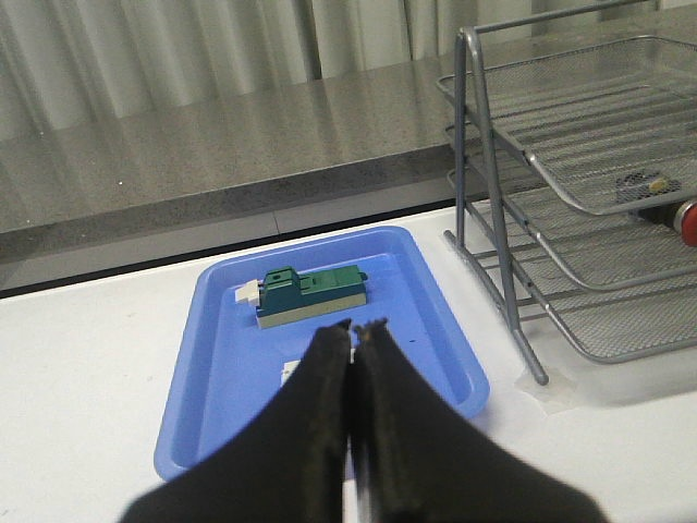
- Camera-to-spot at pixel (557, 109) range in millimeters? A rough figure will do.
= 555
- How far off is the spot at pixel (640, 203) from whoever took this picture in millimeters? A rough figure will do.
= 352
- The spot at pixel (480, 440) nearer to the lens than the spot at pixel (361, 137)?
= yes
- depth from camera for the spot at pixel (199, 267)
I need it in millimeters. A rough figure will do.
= 720
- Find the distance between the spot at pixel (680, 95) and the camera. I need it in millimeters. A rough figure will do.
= 530
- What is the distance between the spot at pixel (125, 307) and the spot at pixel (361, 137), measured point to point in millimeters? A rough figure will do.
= 398
